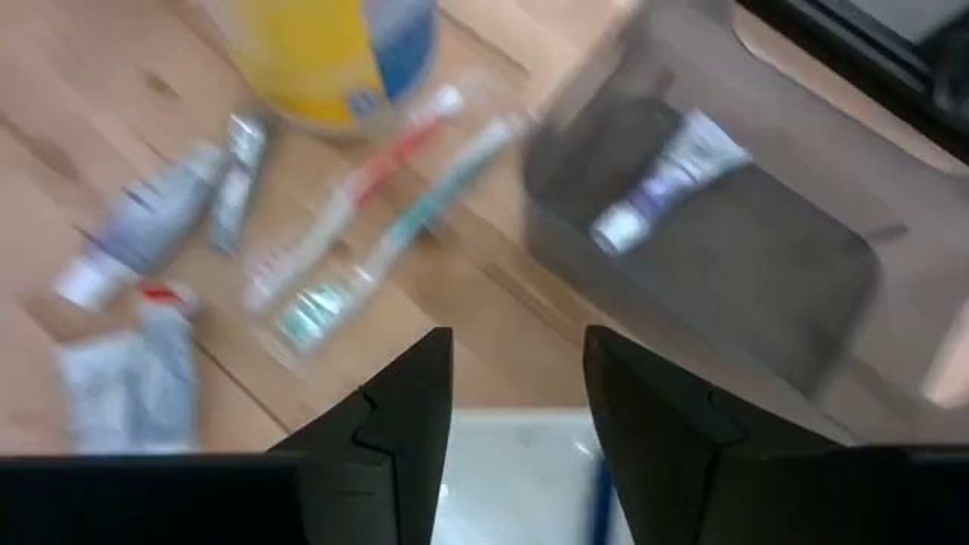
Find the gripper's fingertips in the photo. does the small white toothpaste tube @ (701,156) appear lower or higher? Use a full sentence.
The small white toothpaste tube @ (701,156) is higher in the photo.
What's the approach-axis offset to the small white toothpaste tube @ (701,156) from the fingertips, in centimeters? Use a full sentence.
The forward distance from the fingertips along the approach axis to the small white toothpaste tube @ (701,156) is 17.1 cm.
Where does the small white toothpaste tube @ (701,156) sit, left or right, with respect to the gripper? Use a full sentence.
The small white toothpaste tube @ (701,156) is positioned to the gripper's right.
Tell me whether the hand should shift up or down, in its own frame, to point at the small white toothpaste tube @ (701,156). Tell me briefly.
Go up.
